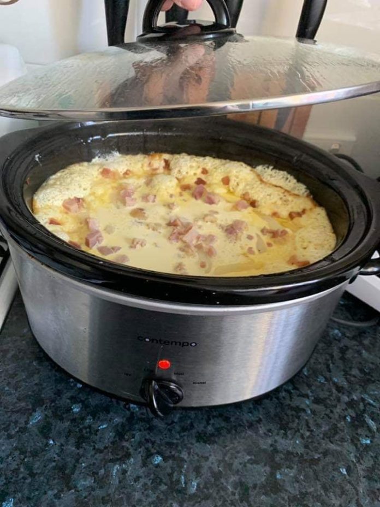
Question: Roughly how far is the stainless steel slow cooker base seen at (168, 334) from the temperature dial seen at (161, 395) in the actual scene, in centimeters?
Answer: 7.5 centimeters

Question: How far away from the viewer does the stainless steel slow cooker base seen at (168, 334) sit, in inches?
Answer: 25.3 inches

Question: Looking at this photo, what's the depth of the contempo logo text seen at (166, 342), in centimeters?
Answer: 65.1 centimeters

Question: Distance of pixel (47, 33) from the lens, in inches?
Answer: 36.4 inches

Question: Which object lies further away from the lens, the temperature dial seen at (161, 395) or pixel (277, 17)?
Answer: Pixel (277, 17)

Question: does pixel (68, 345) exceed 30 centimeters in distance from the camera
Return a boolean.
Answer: True

